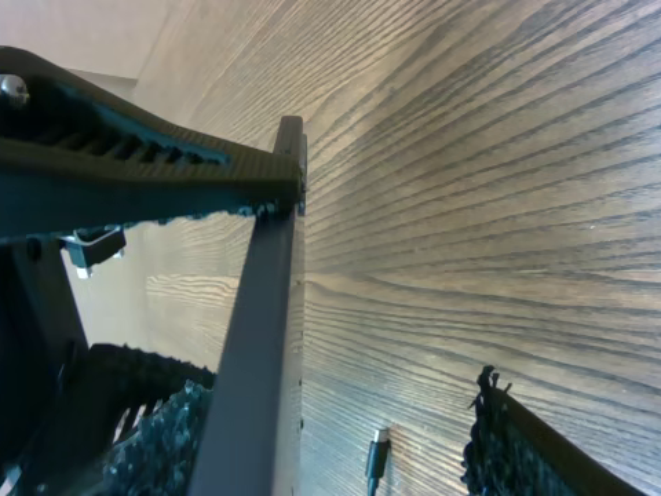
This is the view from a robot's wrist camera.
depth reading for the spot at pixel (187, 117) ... 58.7 cm
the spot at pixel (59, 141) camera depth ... 9.5 cm
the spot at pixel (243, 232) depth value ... 44.0 cm
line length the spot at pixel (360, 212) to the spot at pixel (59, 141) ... 19.8 cm
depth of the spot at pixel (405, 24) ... 23.5 cm
